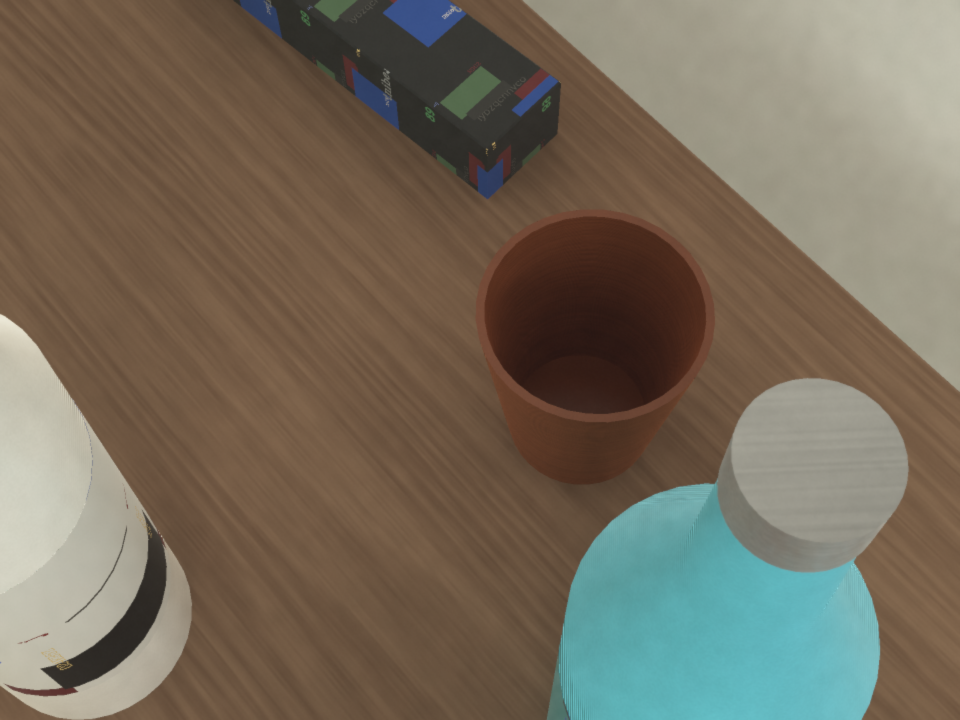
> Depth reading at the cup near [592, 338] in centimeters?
The depth is 57.2 cm.
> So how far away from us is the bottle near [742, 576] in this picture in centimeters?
Roughly 26.9 cm from the viewpoint.
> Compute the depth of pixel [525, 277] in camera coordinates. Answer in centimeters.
That's 52.4 cm.
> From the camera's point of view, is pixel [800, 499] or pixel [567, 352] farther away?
The farther one is pixel [567, 352].
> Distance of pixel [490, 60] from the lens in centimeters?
60.2 cm or so.
